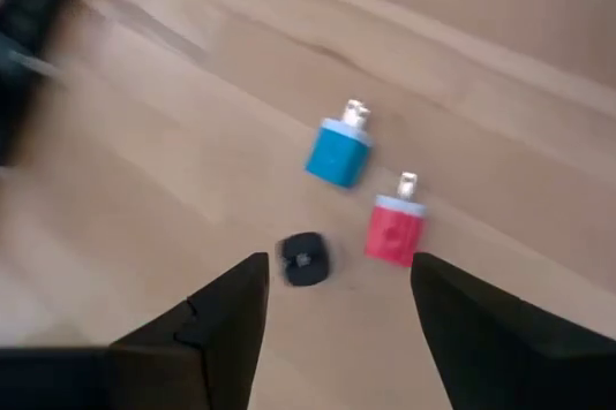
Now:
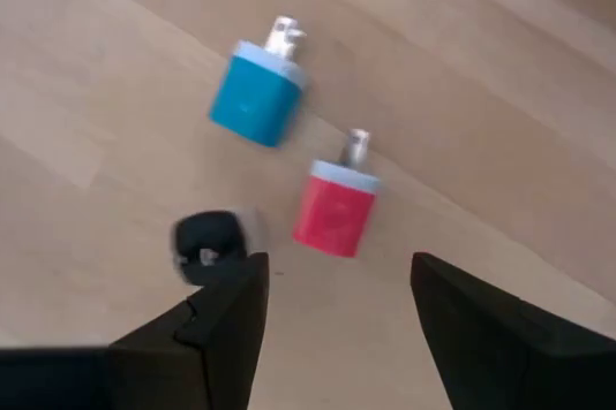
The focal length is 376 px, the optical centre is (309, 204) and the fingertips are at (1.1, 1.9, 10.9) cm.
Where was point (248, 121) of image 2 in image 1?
[331, 170]
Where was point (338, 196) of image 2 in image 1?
[393, 219]
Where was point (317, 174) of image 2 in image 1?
[378, 204]
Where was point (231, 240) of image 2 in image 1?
[318, 252]
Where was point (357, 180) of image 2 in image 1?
[407, 207]
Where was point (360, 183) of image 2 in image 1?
[410, 209]
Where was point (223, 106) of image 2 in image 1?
[314, 161]
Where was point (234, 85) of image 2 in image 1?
[322, 147]
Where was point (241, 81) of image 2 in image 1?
[326, 143]
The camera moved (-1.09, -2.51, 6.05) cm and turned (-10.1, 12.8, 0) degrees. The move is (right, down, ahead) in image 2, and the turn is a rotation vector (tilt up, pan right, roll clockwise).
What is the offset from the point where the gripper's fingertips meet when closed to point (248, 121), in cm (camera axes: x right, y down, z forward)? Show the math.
Match in image 1: (331, 170)
Lens distortion: small
Corrected for the turn = (331, 170) rotated by (10.1, -12.8, 0) degrees = (246, 100)
Parallax in y = 100 - 121 = -21 px
Pixels from centre = 100 - 204 = -104 px
Depth = (focal length × move down - pixels from centre × move ahead) / parallax = (376 × (-2.51) - (-104) × 6.05) / (-21) = (-943.76 - (-629.2)) / (-21) = -314.56 / (-21) = 15.0 cm
Right of the camera = (x - centre x) × depth / focal length = (248 - 309) × 15.0 / 376 = -2.4 cm
Down from the camera = (y - centre y) × depth / focal length = (121 - 204) × 15.0 / 376 = -3.3 cm
From the fingertips = (right, down, depth) - fingertips = (-2.4, -3.3, 15.0) - (1.1, 1.9, 10.9) = (-3.5, -5.2, 4.1) cm
Between the fingers? no
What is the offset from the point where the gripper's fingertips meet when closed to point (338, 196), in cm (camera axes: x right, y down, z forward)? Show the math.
Match in image 1: (393, 219)
Lens distortion: small
Corrected for the turn = (393, 219) rotated by (10.1, -12.8, 0) degrees = (308, 153)
Parallax in y = 153 - 196 = -43 px
Pixels from centre = 153 - 204 = -51 px
Depth = (focal length × move down - pixels from centre × move ahead) / parallax = (376 × (-2.51) - (-51) × 6.05) / (-43) = (-943.76 - (-308.55)) / (-43) = -635.21 / (-43) = 14.8 cm
Right of the camera = (x - centre x) × depth / focal length = (338 - 309) × 14.8 / 376 = 1.1 cm
Down from the camera = (y - centre y) × depth / focal length = (196 - 204) × 14.8 / 376 = -0.3 cm
From the fingertips = (right, down, depth) - fingertips = (1.1, -0.3, 14.8) - (1.1, 1.9, 10.9) = (0.0, -2.2, 3.9) cm
Between the fingers? no
